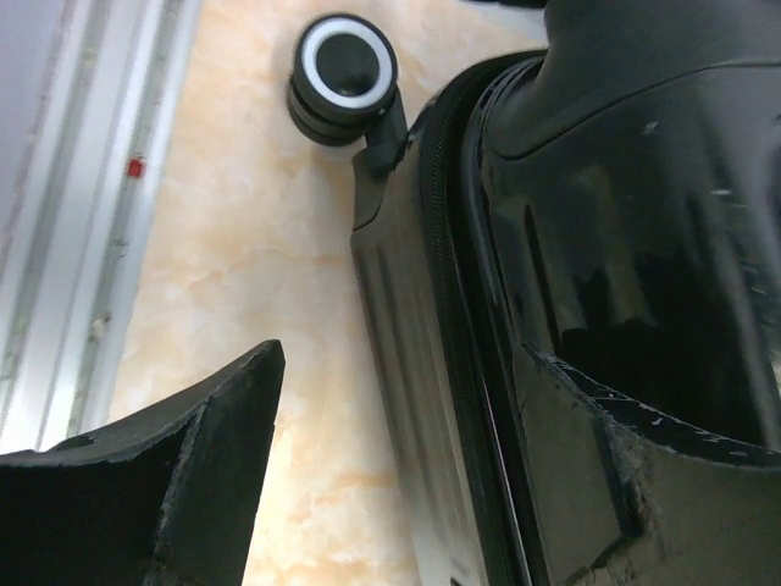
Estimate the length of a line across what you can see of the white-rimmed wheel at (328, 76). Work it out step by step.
Real size ~ 5.6 cm
Edges: (293, 69), (394, 91)
Apparent size = sqrt((394 - 293)**2 + (91 - 69)**2) = 103 px
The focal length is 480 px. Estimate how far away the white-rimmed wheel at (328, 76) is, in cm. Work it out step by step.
Distance = focal length * real size / apparent size = 480 * 5.6 / 103 = 26.1 cm
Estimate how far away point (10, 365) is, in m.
0.216
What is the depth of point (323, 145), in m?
0.286
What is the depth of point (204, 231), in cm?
25.6
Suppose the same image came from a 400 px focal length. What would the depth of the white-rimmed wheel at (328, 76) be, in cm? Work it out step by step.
Distance = focal length * real size / apparent size = 400 * 5.6 / 103 = 21.7 cm
